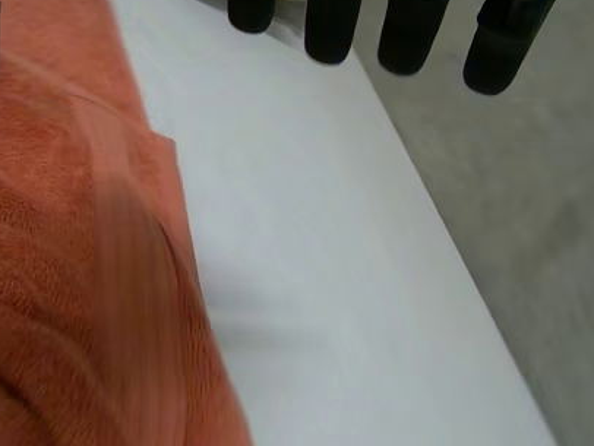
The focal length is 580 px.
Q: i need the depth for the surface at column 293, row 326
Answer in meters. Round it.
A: 0.33 m
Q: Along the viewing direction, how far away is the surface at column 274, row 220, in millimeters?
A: 380 mm
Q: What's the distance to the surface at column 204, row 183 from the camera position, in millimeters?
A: 342 mm
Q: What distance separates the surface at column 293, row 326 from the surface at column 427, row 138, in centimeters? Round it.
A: 45 cm
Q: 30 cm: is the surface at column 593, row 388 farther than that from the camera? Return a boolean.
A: true
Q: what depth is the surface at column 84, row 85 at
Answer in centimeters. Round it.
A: 29 cm
